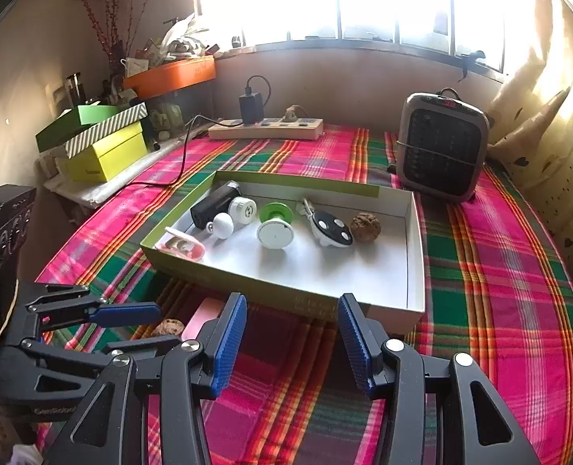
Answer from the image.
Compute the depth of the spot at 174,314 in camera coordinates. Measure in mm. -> Around 184 mm.
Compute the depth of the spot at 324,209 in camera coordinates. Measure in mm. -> Around 271 mm.
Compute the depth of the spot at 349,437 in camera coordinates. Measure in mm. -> Around 105 mm.
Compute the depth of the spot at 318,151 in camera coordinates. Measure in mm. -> Around 401 mm.
